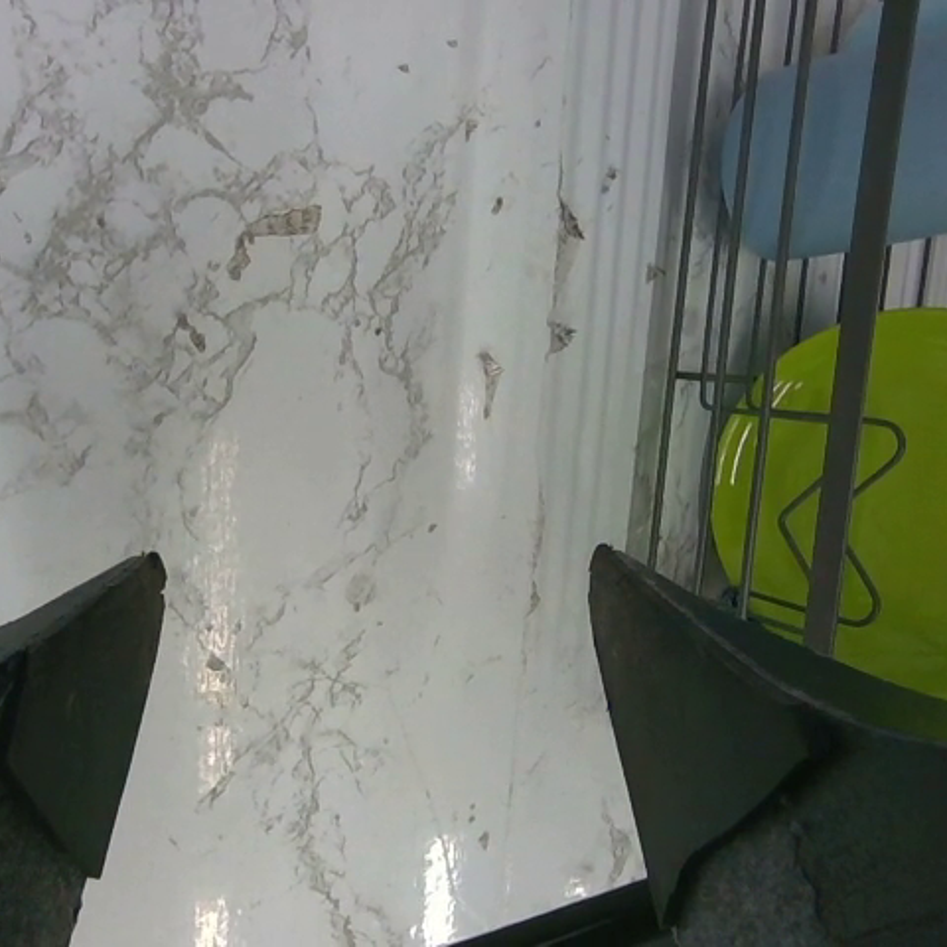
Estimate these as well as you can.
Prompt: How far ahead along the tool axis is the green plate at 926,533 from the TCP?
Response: Roughly 3.4 in ahead of the tips.

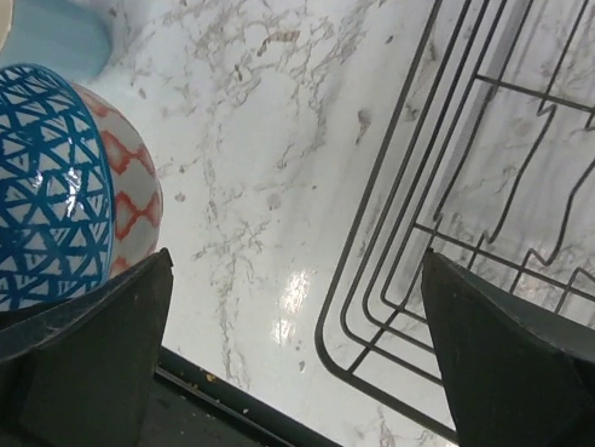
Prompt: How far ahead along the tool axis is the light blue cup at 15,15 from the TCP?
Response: Roughly 9.6 in ahead of the tips.

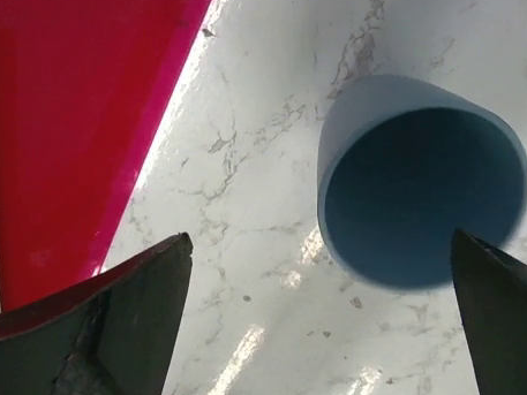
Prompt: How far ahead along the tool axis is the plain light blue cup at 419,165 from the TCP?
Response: Roughly 3.4 in ahead of the tips.

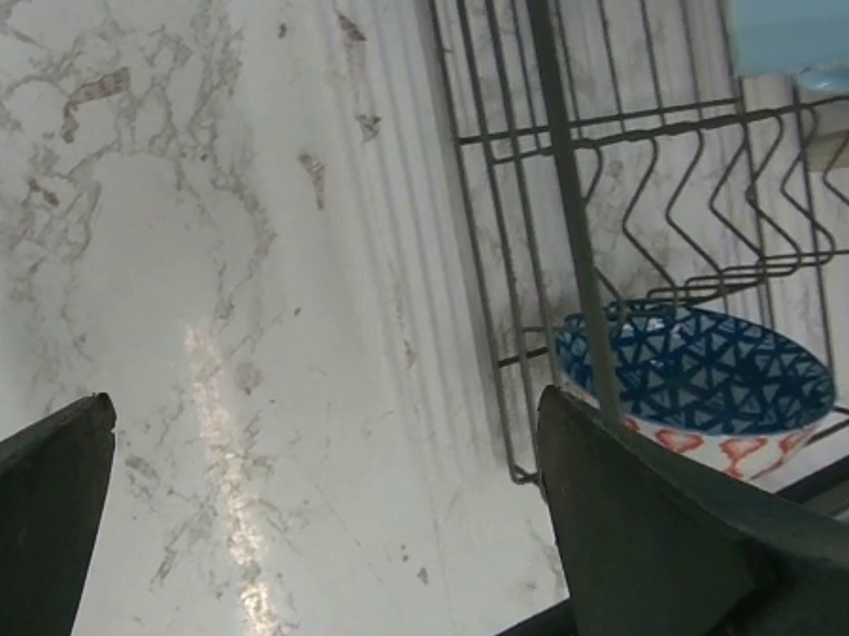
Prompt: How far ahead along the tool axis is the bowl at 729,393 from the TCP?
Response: Roughly 4.9 in ahead of the tips.

